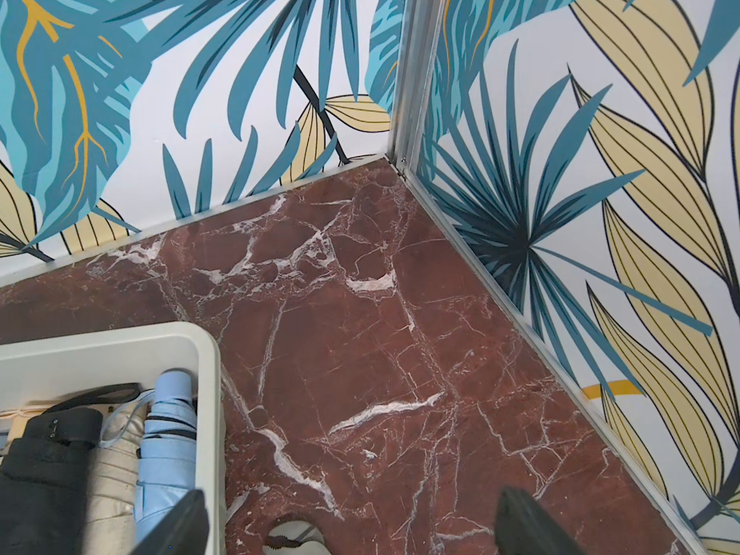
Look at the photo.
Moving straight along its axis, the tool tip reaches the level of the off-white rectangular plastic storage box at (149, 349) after 0.188 metres.
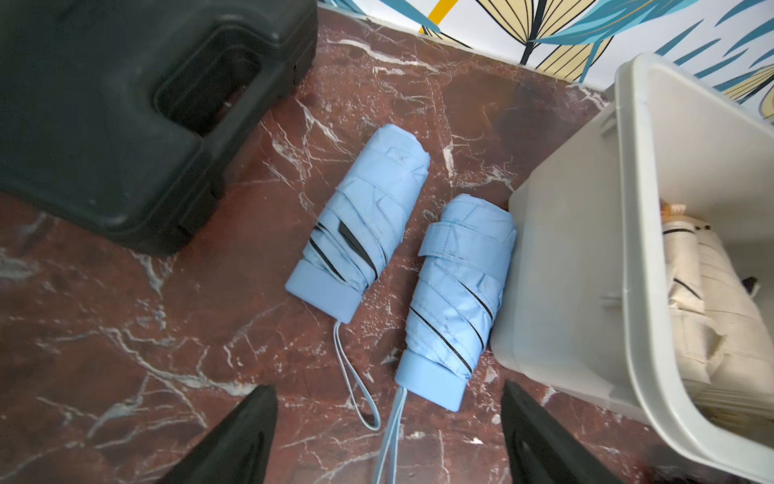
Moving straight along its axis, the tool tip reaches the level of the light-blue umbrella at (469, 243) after 0.136 metres.
